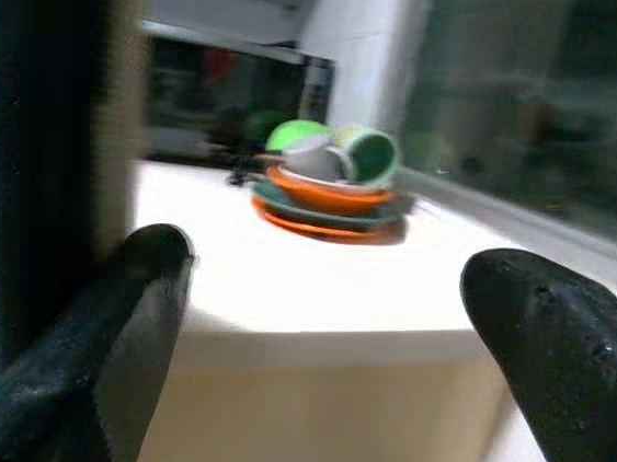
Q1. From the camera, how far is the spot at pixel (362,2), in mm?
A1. 913 mm.

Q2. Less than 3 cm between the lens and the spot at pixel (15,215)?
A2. No.

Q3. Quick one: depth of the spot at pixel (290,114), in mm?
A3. 950 mm.

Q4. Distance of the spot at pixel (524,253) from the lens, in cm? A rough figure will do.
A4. 9 cm.

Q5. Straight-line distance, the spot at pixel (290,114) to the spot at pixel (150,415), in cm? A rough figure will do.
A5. 92 cm.

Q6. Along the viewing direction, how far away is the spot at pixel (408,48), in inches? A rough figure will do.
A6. 34 in.

